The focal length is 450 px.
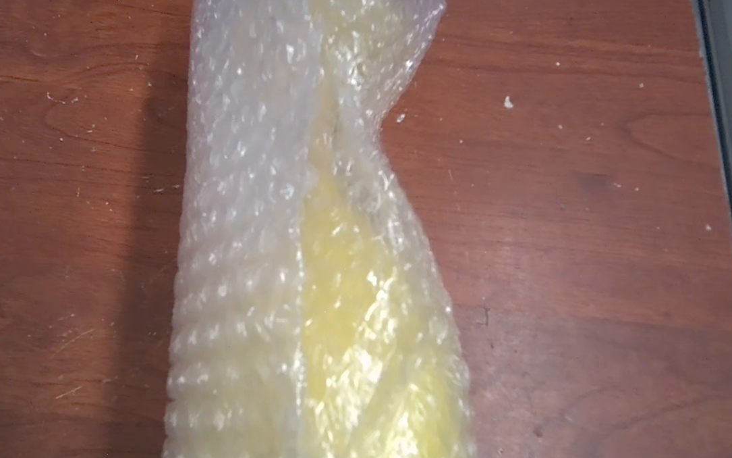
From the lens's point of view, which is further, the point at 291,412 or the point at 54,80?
the point at 54,80

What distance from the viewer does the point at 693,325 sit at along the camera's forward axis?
0.695 feet

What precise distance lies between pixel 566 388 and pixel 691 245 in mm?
89

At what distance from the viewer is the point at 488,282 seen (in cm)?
20.5

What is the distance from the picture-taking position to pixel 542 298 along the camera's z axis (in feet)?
0.676

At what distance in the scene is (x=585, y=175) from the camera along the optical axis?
229mm

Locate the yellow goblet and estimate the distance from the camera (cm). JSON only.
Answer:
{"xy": [371, 385], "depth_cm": 10.2}

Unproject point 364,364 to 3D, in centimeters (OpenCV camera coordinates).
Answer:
(-0.1, 2.9, 10.3)

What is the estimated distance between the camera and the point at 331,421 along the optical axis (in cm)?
9.5

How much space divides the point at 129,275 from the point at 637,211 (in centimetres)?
23.1

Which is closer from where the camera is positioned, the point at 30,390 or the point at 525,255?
the point at 30,390

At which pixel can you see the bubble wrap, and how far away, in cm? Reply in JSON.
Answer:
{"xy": [232, 258], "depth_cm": 10.1}

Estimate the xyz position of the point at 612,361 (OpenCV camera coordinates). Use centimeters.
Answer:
(10.2, 5.2, 20.1)

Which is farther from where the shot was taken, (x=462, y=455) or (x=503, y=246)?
(x=503, y=246)

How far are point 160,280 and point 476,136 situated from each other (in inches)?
6.26

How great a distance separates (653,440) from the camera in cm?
19.3

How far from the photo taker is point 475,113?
0.232m

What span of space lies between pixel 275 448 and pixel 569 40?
9.70 inches

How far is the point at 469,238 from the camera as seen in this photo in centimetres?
21.1
